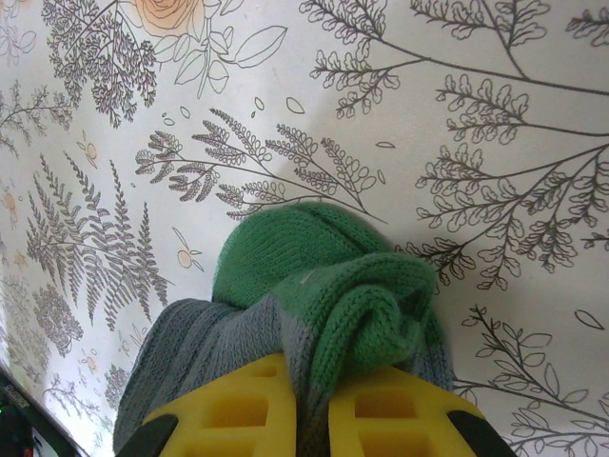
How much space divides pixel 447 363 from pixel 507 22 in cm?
7.9

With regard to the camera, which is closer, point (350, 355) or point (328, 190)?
point (350, 355)

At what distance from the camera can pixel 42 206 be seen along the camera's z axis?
0.220 meters

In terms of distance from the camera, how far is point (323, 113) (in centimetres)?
10.1

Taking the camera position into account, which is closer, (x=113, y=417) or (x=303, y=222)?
(x=303, y=222)

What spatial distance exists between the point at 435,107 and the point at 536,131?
0.070 ft

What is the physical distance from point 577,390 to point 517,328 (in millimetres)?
17

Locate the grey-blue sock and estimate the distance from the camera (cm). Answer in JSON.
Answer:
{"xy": [239, 333], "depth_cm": 9.8}

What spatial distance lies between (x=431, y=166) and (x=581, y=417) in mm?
66

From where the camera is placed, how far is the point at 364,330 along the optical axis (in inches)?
2.81

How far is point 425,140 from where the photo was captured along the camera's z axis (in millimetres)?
87

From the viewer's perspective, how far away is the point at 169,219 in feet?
0.497

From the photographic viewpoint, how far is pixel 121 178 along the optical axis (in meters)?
0.164

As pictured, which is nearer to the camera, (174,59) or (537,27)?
(537,27)

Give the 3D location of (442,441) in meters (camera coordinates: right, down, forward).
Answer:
(0.020, 0.032, 0.055)

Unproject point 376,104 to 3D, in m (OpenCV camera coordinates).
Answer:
(0.017, -0.031, 0.092)

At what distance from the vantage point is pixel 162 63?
0.431 feet

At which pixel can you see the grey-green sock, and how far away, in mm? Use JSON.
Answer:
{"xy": [324, 287], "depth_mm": 75}

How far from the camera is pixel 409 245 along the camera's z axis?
0.096 m
